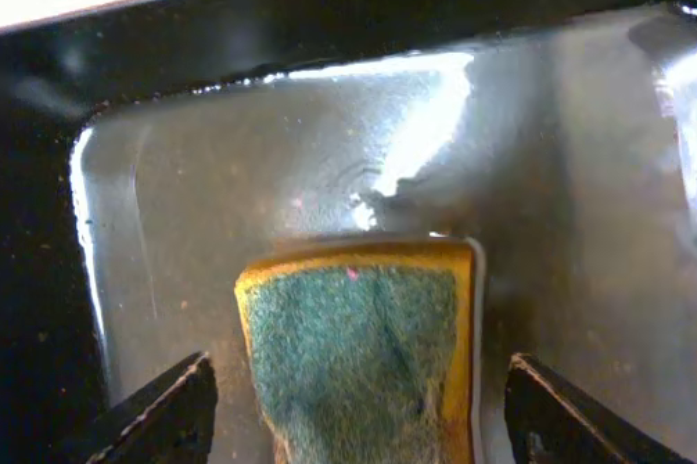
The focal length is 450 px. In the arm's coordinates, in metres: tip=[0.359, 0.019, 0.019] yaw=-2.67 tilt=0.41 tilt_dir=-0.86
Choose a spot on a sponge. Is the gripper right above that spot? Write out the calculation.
Sponge: pixel (356, 331)
Spot straight below the gripper: (358, 377)
Gap right in the image ≈ 0.001 m
Gap up in the image ≈ 0.012 m
Image right, in the arm's axes = (cos(yaw), sin(yaw)) = (cos(-2.67), sin(-2.67)) = (-0.891, -0.454)
Image up, in the arm's axes = (-sin(yaw), cos(yaw)) = (0.454, -0.891)
Move = gap right × image right + gap up × image up = 0.001 × (-0.891, -0.454) + 0.012 × (0.454, -0.891) = (0.005, -0.011) m
Target = tip + move = (0.359, 0.019) + (0.005, -0.011) = (0.364, 0.008) m
Distance to move = √(0.005² + (-0.011)²) = 0.012 m
Lined up (within 0.02 m)? 0.012 < 0.02, so yes
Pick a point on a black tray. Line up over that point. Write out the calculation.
Black tray: pixel (3, 173)
Spot straight below the gripper: (358, 377)
Gap right in the image ≈ -0.086 m
Gap up in the image ≈ 0.044 m
Image right, in the arm's axes = (cos(yaw), sin(yaw)) = (cos(-2.67), sin(-2.67)) = (-0.891, -0.454)
Image up, in the arm's axes = (-sin(yaw), cos(yaw)) = (0.454, -0.891)
Move = gap right × image right + gap up × image up = -0.086 × (-0.891, -0.454) + 0.044 × (0.454, -0.891) = (0.097, 0.000) m
Target = tip + move = (0.359, 0.019) + (0.097, 0.000) = (0.456, 0.019) m
Distance to move = √(0.097² + 0.000²) = 0.097 m
Lined up before the move (within 0.02 m)? 0.097 ≥ 0.02, so no
